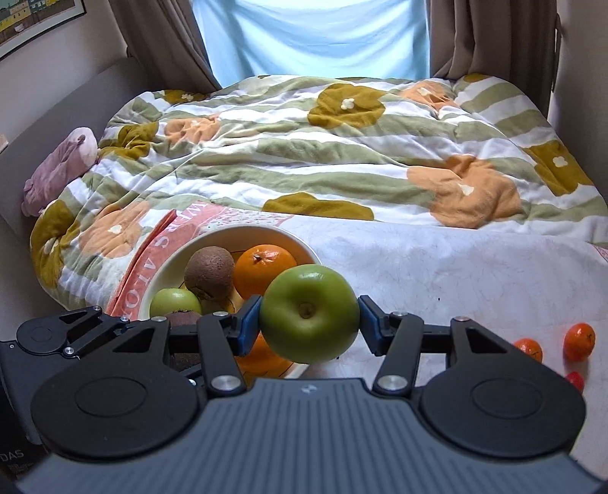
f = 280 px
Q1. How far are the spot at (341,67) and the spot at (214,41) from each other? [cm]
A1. 72.4

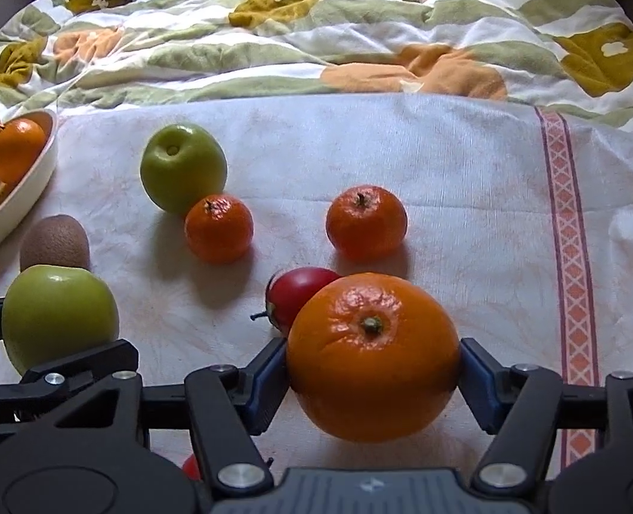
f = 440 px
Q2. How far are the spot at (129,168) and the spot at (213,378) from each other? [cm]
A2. 27.1

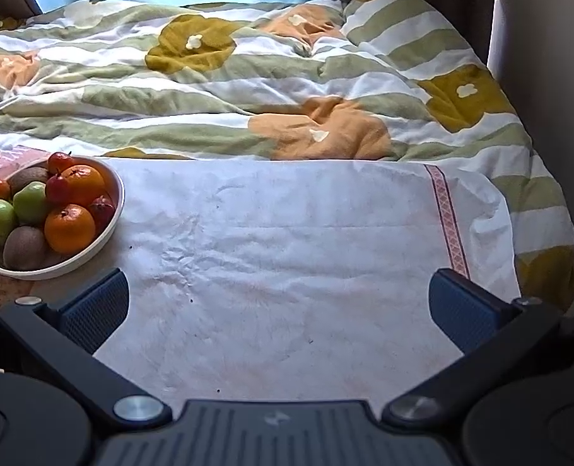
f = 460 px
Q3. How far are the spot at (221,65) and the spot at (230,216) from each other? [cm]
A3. 65.1

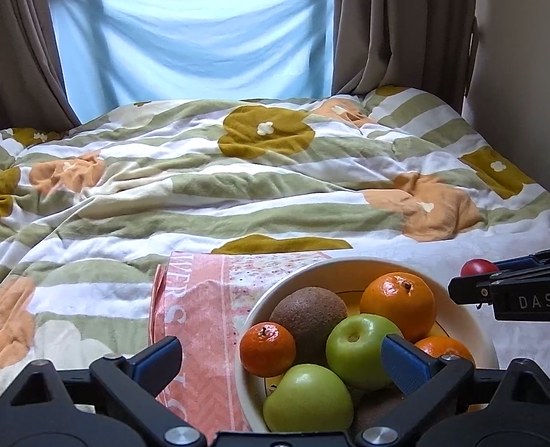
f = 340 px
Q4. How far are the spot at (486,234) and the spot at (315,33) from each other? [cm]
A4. 111.0

